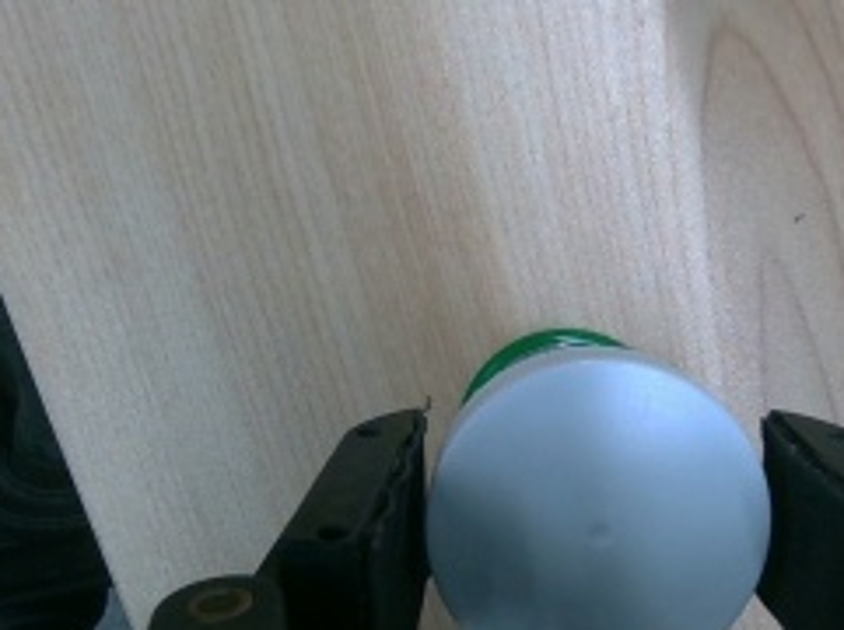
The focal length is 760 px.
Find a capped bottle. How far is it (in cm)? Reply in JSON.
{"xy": [593, 526], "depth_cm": 8.1}
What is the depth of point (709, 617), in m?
0.08
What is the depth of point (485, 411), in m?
0.08
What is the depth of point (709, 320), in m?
0.14
